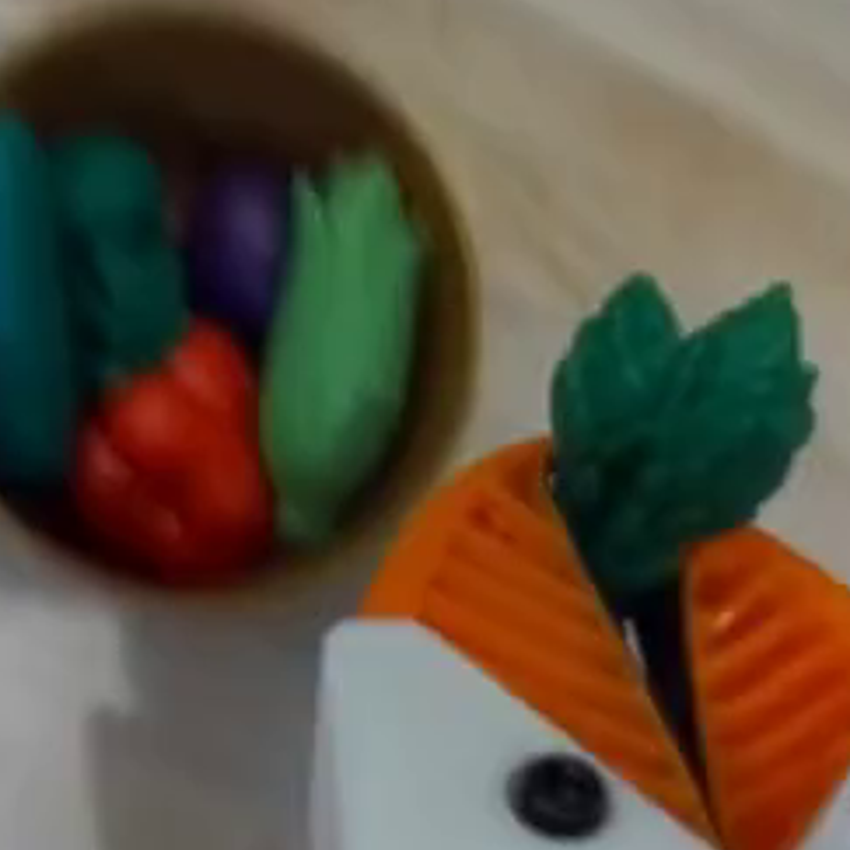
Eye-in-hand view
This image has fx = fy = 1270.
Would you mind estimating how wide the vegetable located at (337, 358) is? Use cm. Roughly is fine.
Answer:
4 cm.
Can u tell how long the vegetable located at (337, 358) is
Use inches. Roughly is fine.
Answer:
4 in.
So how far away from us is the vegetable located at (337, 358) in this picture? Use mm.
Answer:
333 mm.
